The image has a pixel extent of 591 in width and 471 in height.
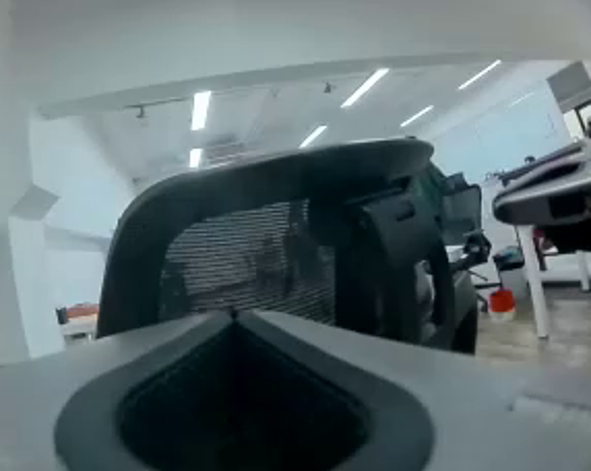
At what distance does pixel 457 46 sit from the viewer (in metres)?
2.179

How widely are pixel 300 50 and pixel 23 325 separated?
2.223 m

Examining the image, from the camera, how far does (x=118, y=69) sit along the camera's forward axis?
1.404 metres

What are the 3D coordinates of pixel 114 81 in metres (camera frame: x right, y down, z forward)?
(-1.010, -0.844, 1.401)

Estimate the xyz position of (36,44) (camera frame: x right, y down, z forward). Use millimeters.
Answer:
(-1543, -1091, 1204)

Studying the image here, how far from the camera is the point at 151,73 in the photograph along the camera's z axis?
147.1cm

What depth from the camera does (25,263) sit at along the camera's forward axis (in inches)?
50.40

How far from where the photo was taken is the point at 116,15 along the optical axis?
1373 millimetres

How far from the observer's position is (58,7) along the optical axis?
48.46 inches

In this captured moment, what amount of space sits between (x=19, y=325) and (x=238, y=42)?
2.007 metres

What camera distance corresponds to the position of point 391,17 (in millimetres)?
1983

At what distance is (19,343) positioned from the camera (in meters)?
1.163

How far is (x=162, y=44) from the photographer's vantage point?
1.481 metres

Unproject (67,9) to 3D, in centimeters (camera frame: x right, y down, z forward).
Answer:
(-140.6, -137.7, 125.3)
